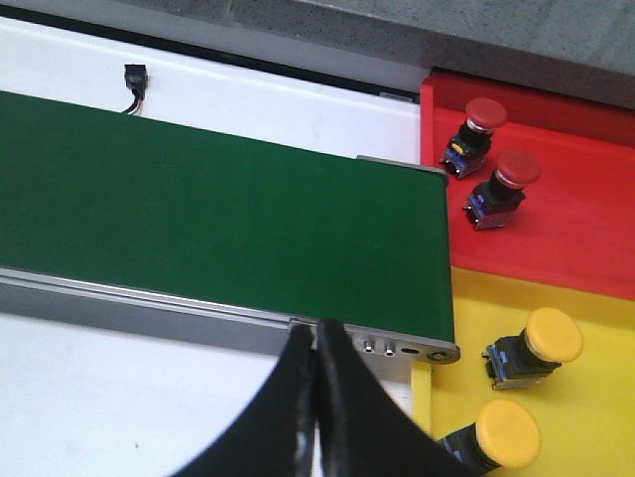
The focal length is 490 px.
1. Suppose the lens is sharp at the distance of the red button seen at column 486, row 111. Is the yellow button seen at column 508, row 434 blurry from being in front of the focus or behind the focus?
[A] in front of the focus
[B] behind the focus
[A] in front of the focus
2. With a gradient filter shading the upper part of the frame, which of the yellow button seen at column 508, row 434 or the red button seen at column 486, row 111 receives heavier shading?
[A] the red button
[B] the yellow button
[A] the red button
3. Which half, top or bottom, does the yellow button seen at column 508, row 434 occupy after the frame is given a three-quarter turn clockwise?
[A] bottom
[B] top
[B] top
